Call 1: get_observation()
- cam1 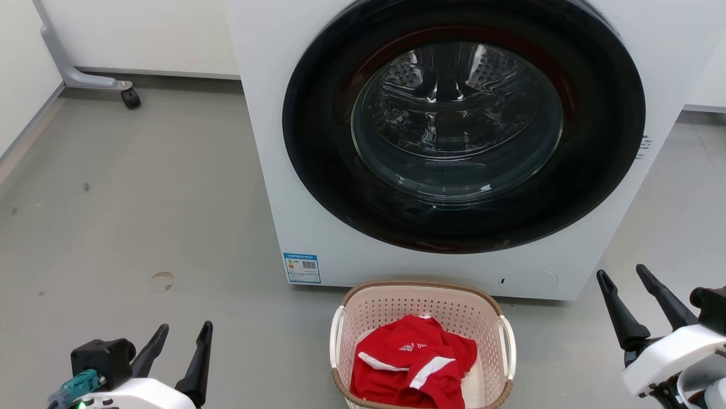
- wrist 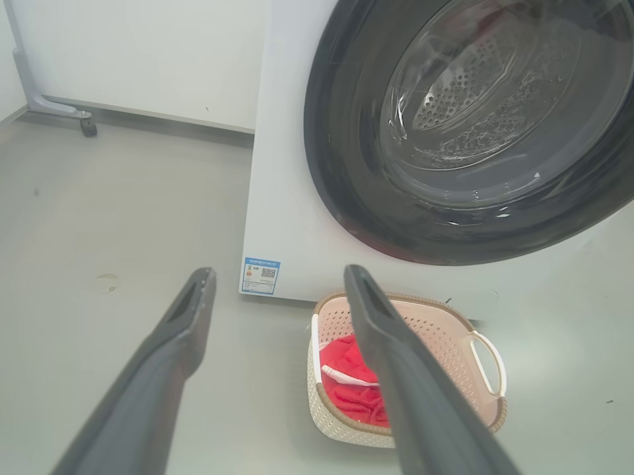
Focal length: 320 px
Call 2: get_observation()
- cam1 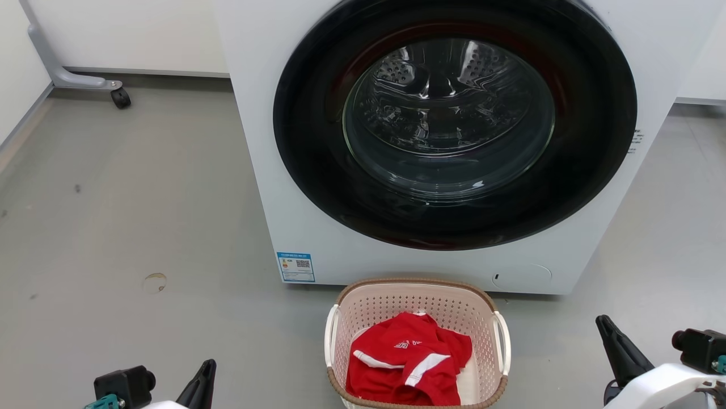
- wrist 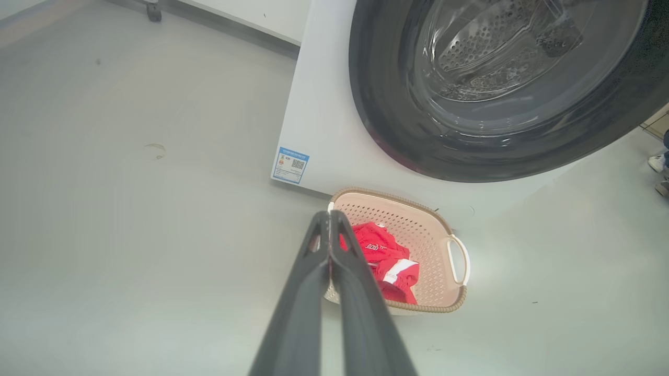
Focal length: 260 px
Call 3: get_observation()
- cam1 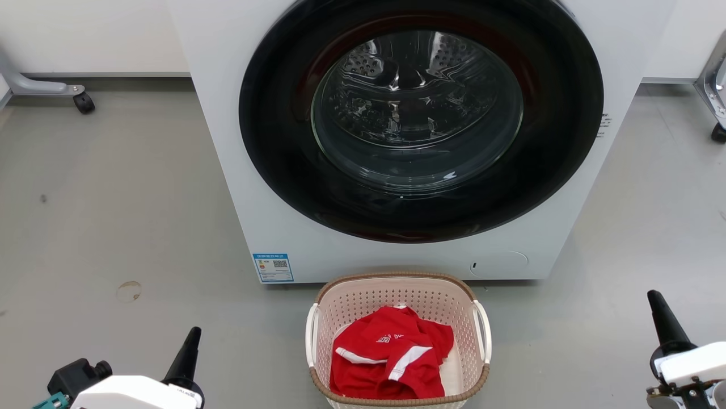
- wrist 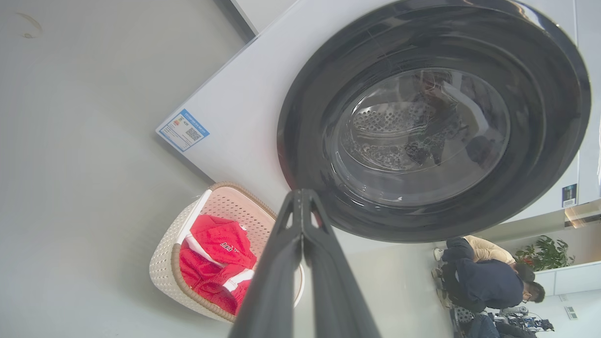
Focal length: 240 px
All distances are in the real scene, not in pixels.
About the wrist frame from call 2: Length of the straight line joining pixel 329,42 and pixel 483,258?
0.756 m

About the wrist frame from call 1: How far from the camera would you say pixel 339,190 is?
0.473 m

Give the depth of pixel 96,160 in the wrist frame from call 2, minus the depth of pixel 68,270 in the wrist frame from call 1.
-0.098 m

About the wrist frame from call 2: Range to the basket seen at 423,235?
0.643 m

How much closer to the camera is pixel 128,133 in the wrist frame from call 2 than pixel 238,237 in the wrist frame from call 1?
0.215 m

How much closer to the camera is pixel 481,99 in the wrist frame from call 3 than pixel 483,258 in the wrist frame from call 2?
0.430 m

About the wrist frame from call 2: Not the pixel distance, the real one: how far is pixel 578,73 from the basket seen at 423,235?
0.422 m

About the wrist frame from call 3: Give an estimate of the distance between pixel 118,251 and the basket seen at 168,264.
0.141 m

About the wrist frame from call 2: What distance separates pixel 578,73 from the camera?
0.387 m

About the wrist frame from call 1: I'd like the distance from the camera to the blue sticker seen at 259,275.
0.651 m

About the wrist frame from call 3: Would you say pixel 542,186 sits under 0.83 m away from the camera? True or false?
true

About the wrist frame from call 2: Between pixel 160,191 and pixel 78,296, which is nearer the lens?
pixel 78,296

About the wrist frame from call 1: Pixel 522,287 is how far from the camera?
0.702 m

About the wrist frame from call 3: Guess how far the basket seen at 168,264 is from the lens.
0.376 m

